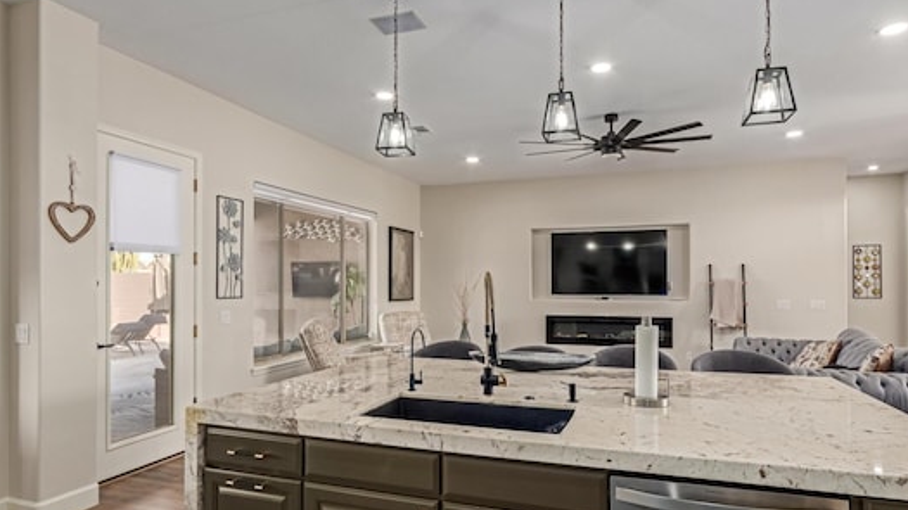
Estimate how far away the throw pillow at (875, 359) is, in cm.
440.0
